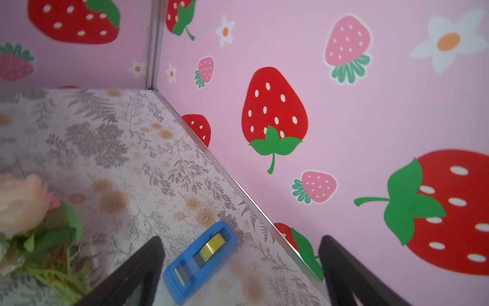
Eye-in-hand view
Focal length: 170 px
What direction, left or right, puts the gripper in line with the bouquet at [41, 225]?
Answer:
left
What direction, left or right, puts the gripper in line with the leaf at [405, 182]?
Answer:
right
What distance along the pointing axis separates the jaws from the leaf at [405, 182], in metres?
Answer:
0.155 metres
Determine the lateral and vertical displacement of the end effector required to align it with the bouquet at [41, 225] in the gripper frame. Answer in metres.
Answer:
0.237 metres to the left, 0.077 metres down
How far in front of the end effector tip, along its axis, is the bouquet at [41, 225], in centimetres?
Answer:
7.9 centimetres
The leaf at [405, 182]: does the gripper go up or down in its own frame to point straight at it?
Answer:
down
